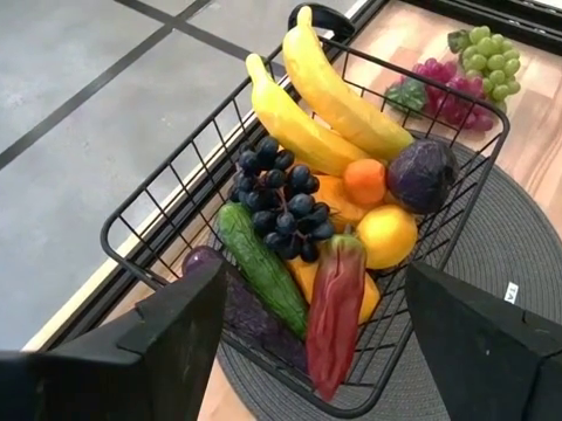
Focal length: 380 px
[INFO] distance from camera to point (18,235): 55 inches
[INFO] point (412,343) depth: 13 inches
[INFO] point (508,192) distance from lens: 16 inches
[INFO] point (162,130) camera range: 63 inches
